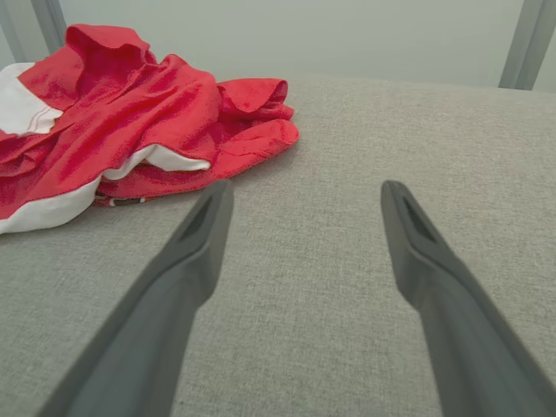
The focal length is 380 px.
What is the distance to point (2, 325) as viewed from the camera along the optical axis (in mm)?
218

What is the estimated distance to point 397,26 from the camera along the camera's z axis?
67.4cm

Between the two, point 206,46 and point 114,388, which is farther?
point 206,46

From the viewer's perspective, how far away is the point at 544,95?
403mm

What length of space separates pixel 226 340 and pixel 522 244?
7.37 inches

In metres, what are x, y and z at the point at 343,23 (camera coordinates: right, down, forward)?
(0.128, -0.362, 0.696)

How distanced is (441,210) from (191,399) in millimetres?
189

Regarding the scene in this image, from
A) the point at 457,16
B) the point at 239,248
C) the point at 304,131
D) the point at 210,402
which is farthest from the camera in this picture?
the point at 457,16

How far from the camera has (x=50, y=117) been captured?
10.83 inches

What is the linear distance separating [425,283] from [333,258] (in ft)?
0.508

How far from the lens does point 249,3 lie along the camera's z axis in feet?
2.349

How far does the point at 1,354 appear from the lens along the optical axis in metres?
0.206

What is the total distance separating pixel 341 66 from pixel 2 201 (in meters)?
0.650

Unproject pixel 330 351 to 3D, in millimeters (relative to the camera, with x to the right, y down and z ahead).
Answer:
(27, 72, 195)

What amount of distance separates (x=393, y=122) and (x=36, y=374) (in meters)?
0.323

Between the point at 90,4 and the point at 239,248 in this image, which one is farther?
the point at 90,4

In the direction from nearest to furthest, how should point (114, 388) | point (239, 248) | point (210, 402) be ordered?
point (114, 388) → point (210, 402) → point (239, 248)

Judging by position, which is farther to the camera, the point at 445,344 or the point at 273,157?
the point at 273,157

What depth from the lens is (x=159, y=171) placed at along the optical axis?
0.873ft

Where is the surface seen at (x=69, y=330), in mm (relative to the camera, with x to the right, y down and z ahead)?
(-114, 66, 213)

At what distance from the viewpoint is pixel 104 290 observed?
229 mm

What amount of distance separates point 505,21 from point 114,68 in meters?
0.676

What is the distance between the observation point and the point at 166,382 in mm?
71
